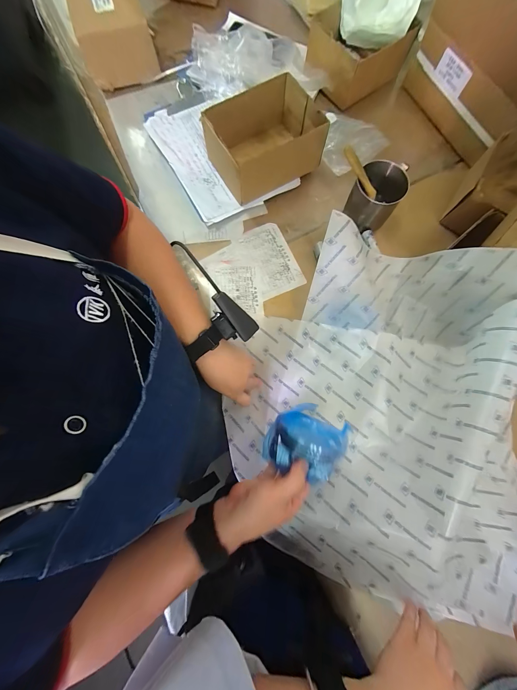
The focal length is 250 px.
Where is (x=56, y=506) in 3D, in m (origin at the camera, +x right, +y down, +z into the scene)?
(-0.108, 0.086, 0.134)

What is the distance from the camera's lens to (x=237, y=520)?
274mm

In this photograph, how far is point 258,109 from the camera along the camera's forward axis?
0.505 metres

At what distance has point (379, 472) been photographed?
37.4 cm

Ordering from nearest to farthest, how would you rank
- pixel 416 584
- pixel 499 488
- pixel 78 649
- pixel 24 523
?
pixel 24 523 → pixel 78 649 → pixel 416 584 → pixel 499 488

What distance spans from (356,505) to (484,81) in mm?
756

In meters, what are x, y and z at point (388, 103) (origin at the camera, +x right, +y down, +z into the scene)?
(0.307, -0.568, 0.594)

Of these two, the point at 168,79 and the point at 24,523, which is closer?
the point at 24,523

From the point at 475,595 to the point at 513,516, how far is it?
0.130 m

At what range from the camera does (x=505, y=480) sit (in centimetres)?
40.6

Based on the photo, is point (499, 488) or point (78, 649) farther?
point (499, 488)

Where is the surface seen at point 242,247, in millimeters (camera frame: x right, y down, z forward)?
(-33, -194, 504)

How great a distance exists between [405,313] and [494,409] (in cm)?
18.0

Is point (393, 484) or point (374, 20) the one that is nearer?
point (393, 484)

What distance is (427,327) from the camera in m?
0.436

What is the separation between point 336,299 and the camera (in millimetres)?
407

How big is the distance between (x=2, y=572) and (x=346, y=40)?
959 mm

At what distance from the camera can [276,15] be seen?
0.727 m

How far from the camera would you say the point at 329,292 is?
408mm

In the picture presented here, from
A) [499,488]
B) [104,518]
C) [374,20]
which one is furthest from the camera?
[374,20]

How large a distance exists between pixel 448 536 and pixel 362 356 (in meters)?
0.242

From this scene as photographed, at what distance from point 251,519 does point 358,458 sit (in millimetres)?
204

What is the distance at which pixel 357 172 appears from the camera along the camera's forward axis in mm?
431
